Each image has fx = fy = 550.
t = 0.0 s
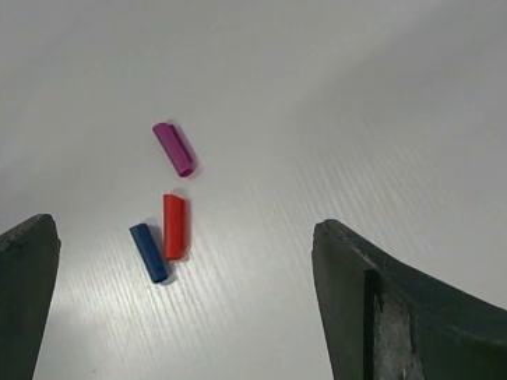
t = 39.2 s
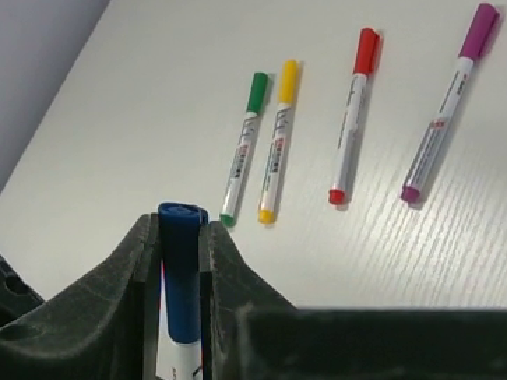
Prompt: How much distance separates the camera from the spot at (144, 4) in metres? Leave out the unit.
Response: 0.682

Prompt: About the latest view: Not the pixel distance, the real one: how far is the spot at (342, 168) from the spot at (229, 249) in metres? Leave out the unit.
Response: 0.267

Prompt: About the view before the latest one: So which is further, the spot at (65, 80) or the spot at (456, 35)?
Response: spot at (65, 80)

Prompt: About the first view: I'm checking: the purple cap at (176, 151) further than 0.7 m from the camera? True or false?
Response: False.

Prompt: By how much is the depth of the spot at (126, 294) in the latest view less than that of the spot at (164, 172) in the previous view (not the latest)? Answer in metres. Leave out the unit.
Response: 0.276

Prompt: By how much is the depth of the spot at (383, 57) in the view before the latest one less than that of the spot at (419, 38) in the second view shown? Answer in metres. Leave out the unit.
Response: 0.056

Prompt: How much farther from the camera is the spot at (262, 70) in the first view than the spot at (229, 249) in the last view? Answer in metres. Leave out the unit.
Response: 0.244

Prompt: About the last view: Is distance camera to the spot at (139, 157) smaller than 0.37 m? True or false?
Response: False.

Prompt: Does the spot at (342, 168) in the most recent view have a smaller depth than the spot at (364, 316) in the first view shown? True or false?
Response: False.

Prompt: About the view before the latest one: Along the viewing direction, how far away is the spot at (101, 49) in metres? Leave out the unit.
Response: 0.415

